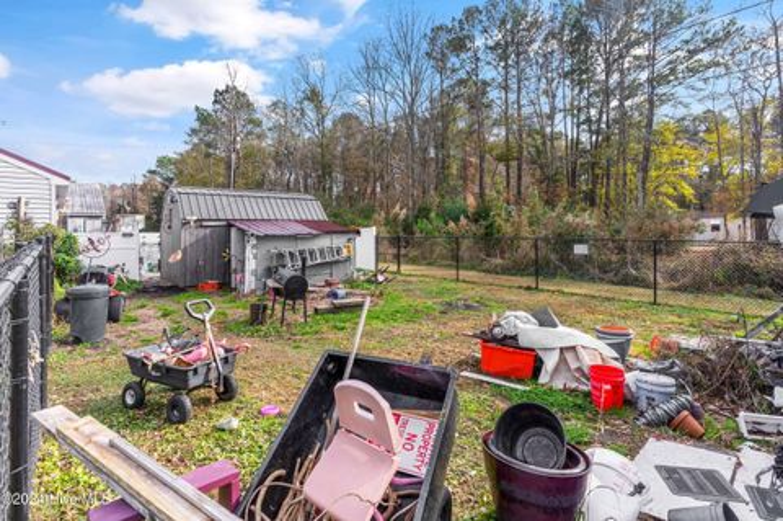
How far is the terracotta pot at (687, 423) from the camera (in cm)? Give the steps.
Edges: (672, 420), (704, 433)
Actual size ≈ 30.7 cm
Apparent size = √((704 − 672)² + (433 − 420)²) = 35 px
Focal length ≈ 430 px
Distance from the camera = focal length × actual size ÷ apparent size = 430 × 30.7 ÷ 35 = 377.2 cm
